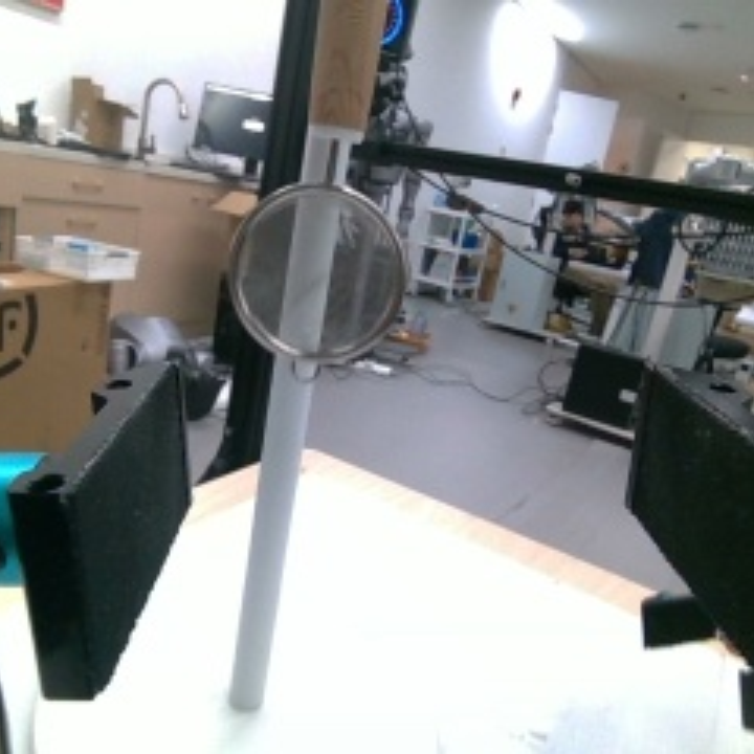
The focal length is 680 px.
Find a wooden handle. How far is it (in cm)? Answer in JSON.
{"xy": [337, 102], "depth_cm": 25.5}
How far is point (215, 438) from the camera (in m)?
2.377
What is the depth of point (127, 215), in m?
2.948
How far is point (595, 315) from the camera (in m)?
4.937
